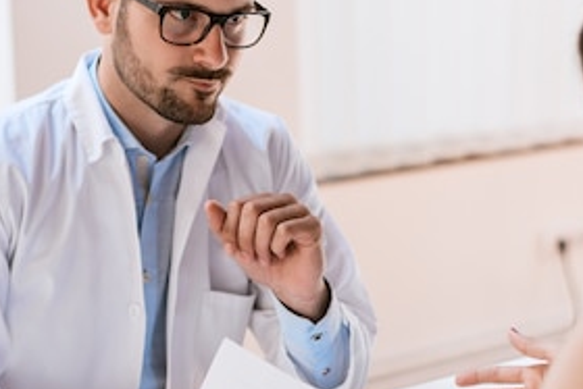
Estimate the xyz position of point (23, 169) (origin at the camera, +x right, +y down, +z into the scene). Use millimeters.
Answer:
(-341, -32, 2056)

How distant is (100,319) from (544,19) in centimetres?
257

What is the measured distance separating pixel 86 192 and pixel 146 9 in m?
0.25

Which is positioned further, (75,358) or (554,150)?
(554,150)

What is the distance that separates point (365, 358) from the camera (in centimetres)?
216

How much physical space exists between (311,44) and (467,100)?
528 mm

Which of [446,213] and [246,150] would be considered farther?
[446,213]

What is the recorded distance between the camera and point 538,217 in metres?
4.51

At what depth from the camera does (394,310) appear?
13.7ft

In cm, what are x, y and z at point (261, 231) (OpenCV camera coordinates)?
(-4, 4, 189)

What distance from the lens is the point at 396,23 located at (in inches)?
161

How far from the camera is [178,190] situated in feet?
7.08

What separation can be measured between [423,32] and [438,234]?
0.53 metres

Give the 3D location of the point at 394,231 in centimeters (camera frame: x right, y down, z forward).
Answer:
(26, 10, 415)

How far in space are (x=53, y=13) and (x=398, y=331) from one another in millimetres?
1381

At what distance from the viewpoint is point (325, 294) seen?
2.08m

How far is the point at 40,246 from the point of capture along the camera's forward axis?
80.8 inches

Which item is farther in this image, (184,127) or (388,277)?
(388,277)

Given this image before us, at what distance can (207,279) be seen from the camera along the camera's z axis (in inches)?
85.9

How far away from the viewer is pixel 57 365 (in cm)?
206

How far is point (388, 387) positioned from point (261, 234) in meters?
2.33
